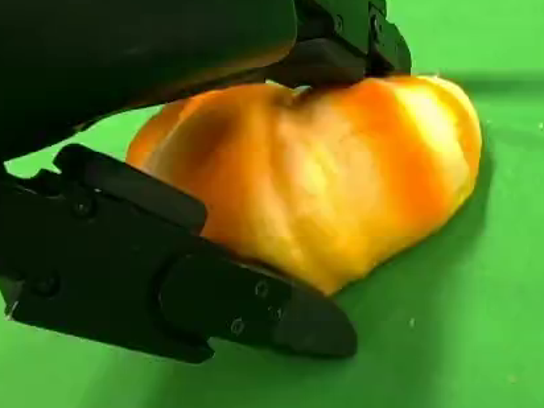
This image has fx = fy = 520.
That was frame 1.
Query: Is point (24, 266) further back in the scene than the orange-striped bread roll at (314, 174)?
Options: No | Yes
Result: No
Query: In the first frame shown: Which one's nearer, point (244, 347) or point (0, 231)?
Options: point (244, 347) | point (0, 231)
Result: point (0, 231)
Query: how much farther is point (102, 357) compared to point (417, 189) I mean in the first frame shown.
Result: 1.2 inches
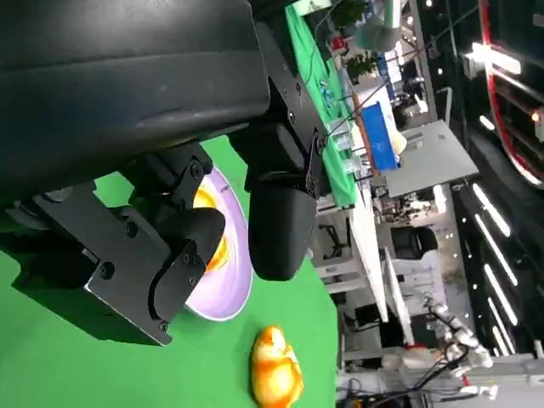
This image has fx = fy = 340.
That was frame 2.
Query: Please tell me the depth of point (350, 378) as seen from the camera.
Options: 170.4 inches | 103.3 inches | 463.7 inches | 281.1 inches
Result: 103.3 inches
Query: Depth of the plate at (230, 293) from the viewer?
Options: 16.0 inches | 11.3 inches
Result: 16.0 inches
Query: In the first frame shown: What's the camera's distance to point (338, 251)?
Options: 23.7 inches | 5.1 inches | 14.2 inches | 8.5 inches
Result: 5.1 inches
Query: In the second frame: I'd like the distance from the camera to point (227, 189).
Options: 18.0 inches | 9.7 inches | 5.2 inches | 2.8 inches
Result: 18.0 inches
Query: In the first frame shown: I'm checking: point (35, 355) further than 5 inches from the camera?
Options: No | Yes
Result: Yes
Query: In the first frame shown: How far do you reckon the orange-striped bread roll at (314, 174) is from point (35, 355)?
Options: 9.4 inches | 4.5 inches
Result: 4.5 inches
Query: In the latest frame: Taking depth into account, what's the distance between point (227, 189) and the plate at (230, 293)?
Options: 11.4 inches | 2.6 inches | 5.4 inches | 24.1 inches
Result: 5.4 inches
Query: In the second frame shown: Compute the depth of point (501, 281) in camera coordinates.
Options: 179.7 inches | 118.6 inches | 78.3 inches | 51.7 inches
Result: 179.7 inches
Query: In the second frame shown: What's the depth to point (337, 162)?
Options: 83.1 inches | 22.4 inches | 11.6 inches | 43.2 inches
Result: 43.2 inches
